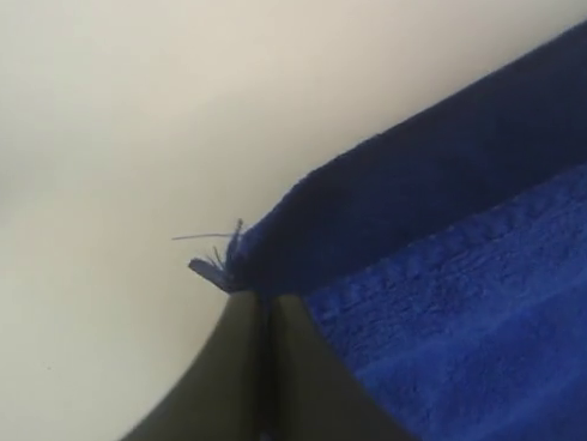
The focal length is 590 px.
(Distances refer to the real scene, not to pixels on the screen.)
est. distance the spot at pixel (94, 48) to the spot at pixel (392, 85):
13.8 centimetres.
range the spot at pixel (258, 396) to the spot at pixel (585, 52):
20.0 centimetres.
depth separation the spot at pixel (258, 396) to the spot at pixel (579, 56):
13.2 centimetres.
